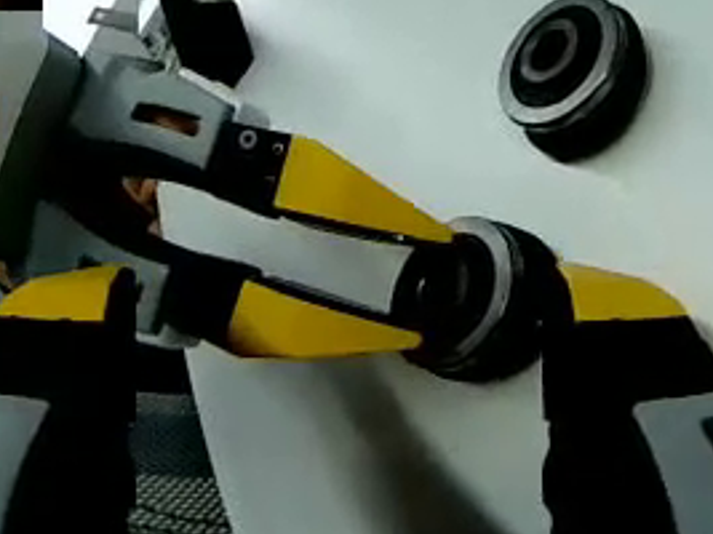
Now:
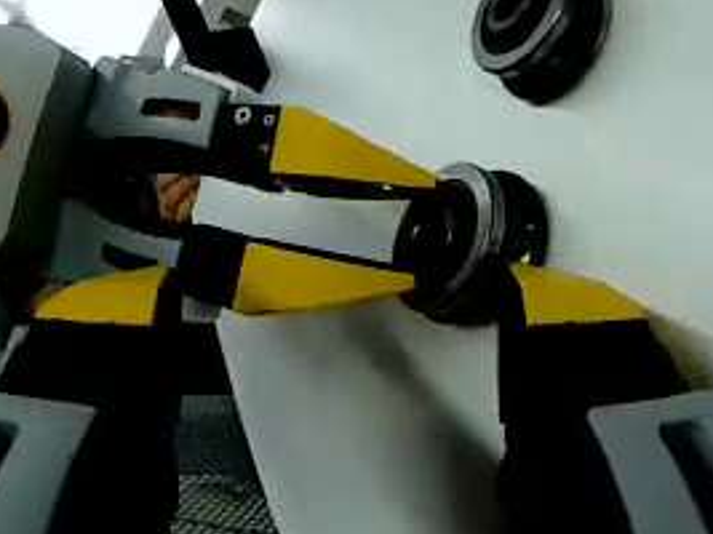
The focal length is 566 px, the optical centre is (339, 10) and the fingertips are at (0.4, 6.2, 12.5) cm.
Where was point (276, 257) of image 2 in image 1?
[274, 300]
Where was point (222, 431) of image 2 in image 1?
[175, 429]
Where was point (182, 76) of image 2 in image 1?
[181, 82]
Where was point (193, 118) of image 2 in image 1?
[190, 133]
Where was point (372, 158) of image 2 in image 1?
[387, 205]
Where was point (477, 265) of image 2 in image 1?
[491, 329]
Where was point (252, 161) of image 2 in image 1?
[254, 190]
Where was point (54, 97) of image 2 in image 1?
[38, 91]
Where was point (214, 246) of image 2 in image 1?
[207, 279]
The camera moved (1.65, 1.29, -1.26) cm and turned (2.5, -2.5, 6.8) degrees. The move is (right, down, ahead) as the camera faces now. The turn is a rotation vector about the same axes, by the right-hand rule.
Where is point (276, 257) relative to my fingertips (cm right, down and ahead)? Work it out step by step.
In image 1: (274, 300)
Lens distortion: too large to triangulate
Estimated depth ≈ 13.3 cm
Right of the camera ≈ -1.6 cm
Down from the camera ≈ 6.3 cm
Offset = (right, down, depth) − fingertips = (-1.6, 6.3, 13.3) − (0.4, 6.2, 12.5) = (-2.0, 0.1, 0.8) cm
If I closed now, would that point be between the fingertips? maybe
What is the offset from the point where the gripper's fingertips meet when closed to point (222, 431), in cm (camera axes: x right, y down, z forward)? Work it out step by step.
In image 1: (175, 429)
Lens distortion: too large to triangulate
Estimated depth ≈ 21.1 cm
Right of the camera ≈ -5.5 cm
Down from the camera ≈ 20.1 cm
Offset = (right, down, depth) − fingertips = (-5.5, 20.1, 21.1) − (0.4, 6.2, 12.5) = (-5.9, 13.9, 8.6) cm
If I closed now, would that point be between the fingertips? no
